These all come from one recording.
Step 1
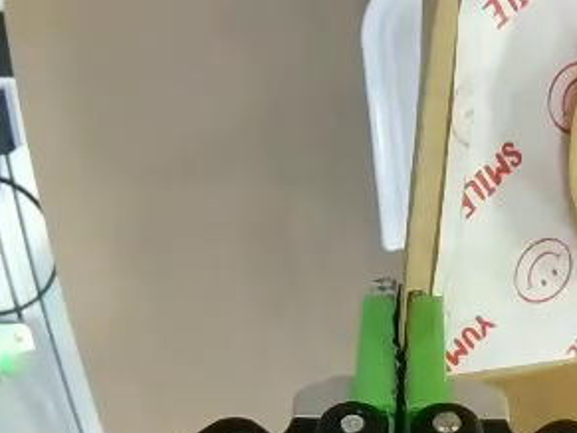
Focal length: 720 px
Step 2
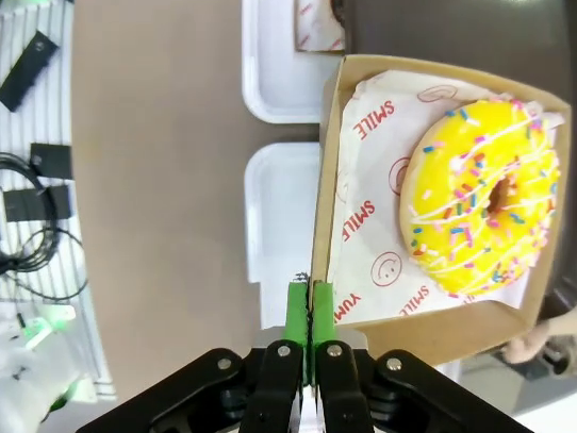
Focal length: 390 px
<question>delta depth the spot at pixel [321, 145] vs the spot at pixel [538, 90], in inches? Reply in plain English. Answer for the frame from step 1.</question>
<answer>Just about 12.7 inches.</answer>
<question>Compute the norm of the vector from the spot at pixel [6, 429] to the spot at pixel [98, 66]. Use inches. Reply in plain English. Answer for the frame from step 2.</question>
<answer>~22.4 inches</answer>
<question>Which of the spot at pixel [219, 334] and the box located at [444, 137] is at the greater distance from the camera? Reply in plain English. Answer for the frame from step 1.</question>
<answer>The spot at pixel [219, 334] sits farther back.</answer>
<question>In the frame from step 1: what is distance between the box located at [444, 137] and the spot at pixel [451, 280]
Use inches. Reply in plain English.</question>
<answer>About 1.6 inches.</answer>
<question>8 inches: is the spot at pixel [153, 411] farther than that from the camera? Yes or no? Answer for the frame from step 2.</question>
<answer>no</answer>
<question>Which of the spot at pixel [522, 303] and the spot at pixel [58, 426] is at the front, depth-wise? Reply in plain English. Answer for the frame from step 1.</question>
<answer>the spot at pixel [522, 303]</answer>
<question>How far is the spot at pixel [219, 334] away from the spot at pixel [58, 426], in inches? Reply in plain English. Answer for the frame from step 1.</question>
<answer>About 13.0 inches, straight-line.</answer>
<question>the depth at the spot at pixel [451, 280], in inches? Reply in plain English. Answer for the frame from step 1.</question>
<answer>Approximately 6.9 inches.</answer>
